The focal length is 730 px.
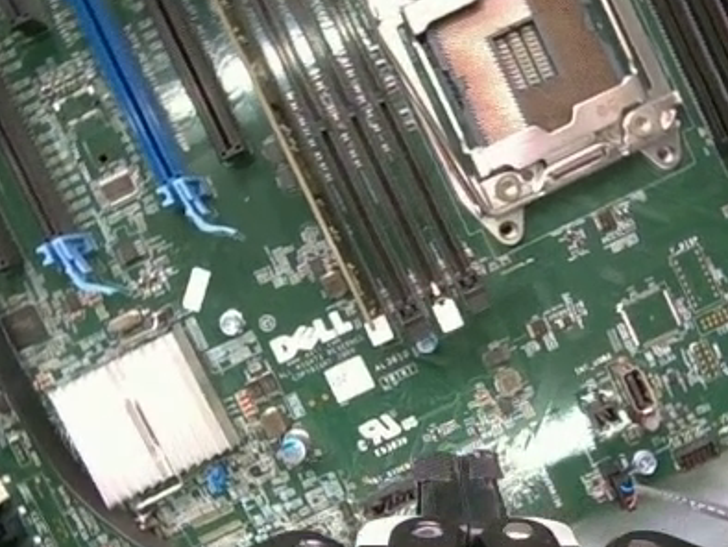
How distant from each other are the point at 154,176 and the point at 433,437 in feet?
0.393

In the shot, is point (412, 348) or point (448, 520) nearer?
point (448, 520)

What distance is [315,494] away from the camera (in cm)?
23.9

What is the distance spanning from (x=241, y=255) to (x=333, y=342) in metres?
0.041

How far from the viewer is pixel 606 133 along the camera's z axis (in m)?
0.223

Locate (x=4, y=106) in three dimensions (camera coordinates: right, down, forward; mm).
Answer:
(-113, -53, 236)

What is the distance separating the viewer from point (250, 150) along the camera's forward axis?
23.5 centimetres

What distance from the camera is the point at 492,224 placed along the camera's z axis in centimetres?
23.0

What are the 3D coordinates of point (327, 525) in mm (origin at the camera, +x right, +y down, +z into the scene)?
(-11, 82, 240)

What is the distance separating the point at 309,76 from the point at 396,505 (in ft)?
0.453

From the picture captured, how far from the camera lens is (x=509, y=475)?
235mm

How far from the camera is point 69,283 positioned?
24.3cm

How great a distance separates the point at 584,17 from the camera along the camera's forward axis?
0.222 meters

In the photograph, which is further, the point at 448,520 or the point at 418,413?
the point at 418,413

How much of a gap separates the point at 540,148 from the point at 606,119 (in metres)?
0.023

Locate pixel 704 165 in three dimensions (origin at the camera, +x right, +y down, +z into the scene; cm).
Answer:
(11.0, -3.5, 22.5)

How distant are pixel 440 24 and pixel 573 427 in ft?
0.445

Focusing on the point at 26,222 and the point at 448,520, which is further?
the point at 26,222

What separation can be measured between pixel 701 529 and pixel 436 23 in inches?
7.52

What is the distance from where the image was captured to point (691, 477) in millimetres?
236

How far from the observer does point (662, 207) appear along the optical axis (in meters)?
0.227
